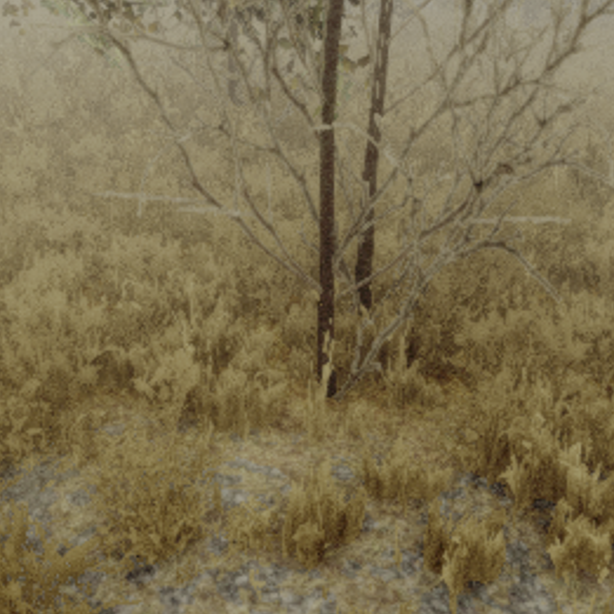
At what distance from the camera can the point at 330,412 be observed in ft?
14.0

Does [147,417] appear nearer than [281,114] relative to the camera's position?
Yes

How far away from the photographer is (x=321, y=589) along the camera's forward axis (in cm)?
293

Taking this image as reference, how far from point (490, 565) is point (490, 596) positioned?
0.12 metres

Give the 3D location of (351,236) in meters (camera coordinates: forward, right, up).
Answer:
(4.19, 0.24, 0.39)

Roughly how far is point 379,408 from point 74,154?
459 cm

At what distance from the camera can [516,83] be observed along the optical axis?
3.47 metres

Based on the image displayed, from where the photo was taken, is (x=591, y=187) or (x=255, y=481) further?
(x=591, y=187)

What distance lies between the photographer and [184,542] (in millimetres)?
2864

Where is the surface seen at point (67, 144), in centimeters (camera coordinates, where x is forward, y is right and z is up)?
(787, -251, 169)

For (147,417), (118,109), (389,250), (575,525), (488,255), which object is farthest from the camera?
(118,109)

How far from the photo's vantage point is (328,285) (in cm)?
433

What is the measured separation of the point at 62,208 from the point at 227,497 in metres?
3.92

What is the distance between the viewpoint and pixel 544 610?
290 cm

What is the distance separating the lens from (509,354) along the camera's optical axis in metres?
4.07

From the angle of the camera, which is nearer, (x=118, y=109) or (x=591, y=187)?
(x=591, y=187)

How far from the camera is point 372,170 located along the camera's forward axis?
470 cm

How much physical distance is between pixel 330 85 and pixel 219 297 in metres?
1.45

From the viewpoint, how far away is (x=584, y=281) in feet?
19.9

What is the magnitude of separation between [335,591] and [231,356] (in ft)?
6.66

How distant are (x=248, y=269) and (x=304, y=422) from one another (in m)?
1.59

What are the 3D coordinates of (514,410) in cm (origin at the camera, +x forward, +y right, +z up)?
(352, 96, -49)

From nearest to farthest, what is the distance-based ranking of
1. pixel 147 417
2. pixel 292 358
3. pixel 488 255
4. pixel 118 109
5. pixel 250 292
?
pixel 147 417, pixel 292 358, pixel 488 255, pixel 250 292, pixel 118 109
